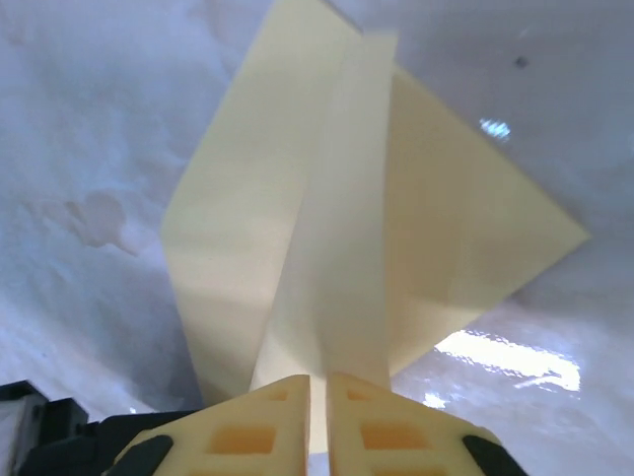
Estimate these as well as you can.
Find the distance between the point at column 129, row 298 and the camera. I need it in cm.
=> about 17.9 centimeters
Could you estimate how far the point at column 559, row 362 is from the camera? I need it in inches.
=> about 4.0 inches
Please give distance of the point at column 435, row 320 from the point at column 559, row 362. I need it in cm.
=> about 3.2 centimeters
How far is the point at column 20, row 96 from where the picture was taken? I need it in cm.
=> about 16.7 centimeters
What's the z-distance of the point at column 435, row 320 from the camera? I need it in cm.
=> about 11.3 centimeters
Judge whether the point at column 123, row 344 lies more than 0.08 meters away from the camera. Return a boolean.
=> true
